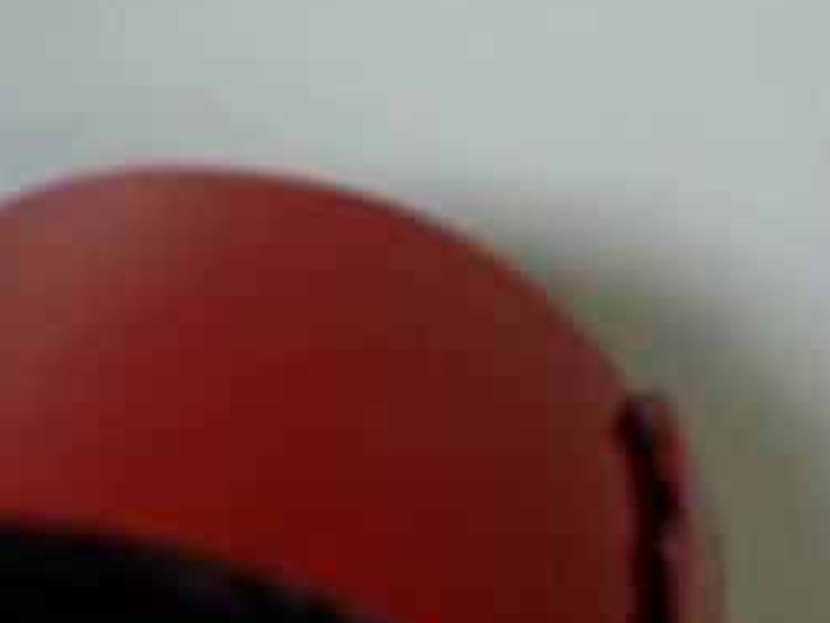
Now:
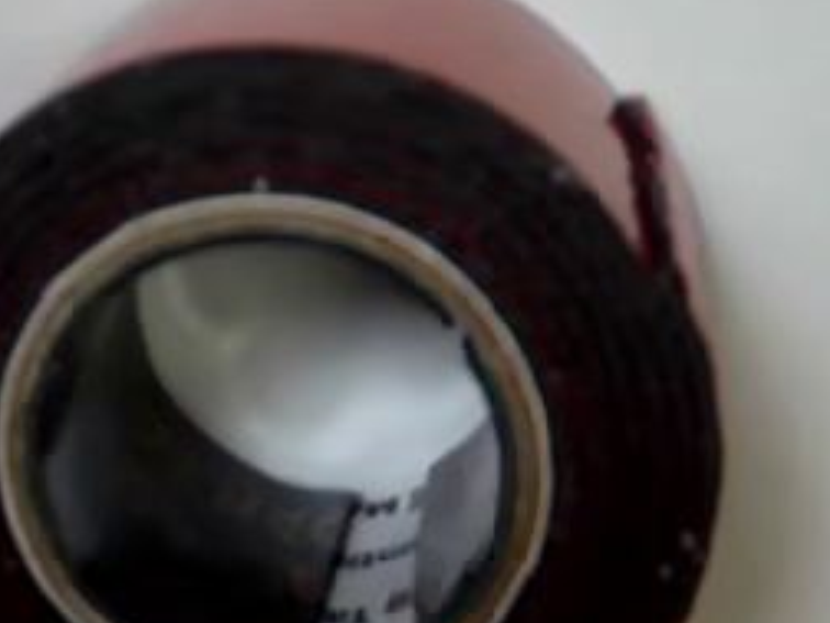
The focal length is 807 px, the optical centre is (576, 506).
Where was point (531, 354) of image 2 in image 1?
moved
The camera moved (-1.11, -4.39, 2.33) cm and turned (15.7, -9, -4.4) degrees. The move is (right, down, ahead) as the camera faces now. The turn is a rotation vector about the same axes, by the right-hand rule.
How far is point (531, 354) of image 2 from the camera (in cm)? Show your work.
Match in image 1: it moved, so can't triangulate
Estimated depth: about 10.3 cm
